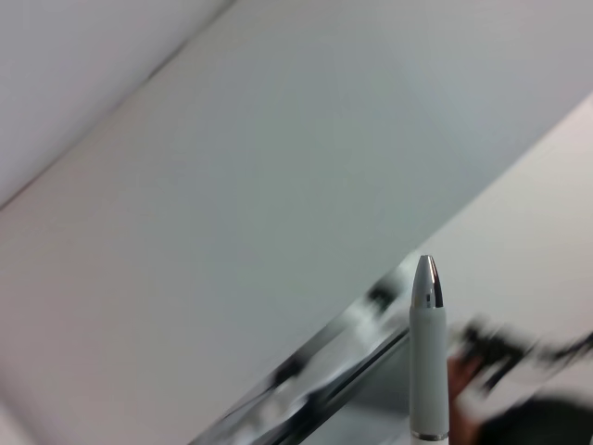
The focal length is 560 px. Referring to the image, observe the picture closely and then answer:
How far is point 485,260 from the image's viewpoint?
235.2 cm

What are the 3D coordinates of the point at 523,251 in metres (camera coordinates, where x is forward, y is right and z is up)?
(2.350, 0.960, -0.111)

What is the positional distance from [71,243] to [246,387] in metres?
0.291

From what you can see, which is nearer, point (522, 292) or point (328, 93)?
point (328, 93)

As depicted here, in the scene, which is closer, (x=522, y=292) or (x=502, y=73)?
(x=502, y=73)

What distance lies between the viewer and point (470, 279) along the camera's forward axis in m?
2.354

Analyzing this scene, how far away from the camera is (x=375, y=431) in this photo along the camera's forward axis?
1.903 m

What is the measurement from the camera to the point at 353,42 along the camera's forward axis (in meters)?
0.710

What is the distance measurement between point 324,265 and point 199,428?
26.4 cm

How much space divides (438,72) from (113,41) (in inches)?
15.26

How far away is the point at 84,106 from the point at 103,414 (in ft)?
1.277

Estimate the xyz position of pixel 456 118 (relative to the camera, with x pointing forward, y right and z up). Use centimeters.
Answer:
(71.2, 20.8, 13.4)

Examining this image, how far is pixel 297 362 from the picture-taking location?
189.4cm

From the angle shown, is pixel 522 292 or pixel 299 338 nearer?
pixel 299 338

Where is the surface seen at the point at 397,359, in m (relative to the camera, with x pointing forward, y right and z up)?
(1.910, 0.362, -0.453)

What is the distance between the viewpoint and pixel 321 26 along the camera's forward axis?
71.2cm

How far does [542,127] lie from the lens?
0.715 metres

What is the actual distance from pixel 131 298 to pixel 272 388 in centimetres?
116.4

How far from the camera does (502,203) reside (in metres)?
2.340

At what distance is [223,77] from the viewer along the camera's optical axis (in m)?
0.716

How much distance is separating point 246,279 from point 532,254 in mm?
1939
